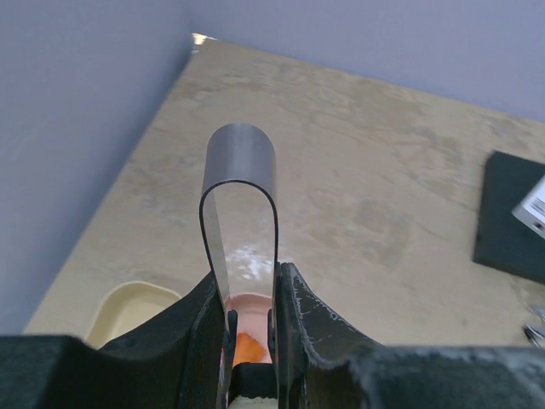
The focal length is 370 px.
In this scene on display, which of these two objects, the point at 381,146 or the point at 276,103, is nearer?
the point at 381,146

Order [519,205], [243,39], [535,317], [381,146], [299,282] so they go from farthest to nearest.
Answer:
1. [243,39]
2. [381,146]
3. [519,205]
4. [535,317]
5. [299,282]

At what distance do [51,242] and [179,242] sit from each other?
15.7cm

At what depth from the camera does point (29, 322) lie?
1.378 feet

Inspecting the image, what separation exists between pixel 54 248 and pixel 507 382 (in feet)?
1.700

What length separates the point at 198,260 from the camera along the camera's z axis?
450mm

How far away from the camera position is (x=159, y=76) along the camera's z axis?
0.570m

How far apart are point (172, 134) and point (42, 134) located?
0.174m

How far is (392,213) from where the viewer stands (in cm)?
47.4

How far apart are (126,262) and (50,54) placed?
24.4 centimetres

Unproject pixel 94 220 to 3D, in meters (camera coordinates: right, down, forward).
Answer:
(-0.231, 0.020, 0.476)

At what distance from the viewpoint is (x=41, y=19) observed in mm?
358

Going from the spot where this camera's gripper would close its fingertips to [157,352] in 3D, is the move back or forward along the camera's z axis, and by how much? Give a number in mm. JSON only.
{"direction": "back", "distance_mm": 84}

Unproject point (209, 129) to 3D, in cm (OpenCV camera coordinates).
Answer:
(-9.2, -11.0, 53.9)

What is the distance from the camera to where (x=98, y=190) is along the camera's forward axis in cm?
49.8

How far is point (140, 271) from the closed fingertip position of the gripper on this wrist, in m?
0.339

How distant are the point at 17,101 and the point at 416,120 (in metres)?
0.499

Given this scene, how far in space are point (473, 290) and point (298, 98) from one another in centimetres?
35.6

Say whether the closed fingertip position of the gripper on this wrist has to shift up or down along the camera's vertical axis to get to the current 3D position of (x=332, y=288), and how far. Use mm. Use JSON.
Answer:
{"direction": "down", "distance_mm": 74}

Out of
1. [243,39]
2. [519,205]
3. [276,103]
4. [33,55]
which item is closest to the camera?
[33,55]

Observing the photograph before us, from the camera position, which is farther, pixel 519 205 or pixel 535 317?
pixel 519 205

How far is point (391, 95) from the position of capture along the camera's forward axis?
56.3cm

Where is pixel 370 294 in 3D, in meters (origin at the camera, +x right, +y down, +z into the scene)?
(0.115, 0.106, 0.428)

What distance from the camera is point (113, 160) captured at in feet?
1.693

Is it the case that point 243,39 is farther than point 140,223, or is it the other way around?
point 243,39

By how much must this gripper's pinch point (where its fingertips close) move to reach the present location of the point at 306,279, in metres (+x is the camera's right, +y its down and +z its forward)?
(0.048, 0.065, 0.289)

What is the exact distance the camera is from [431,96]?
0.560 m
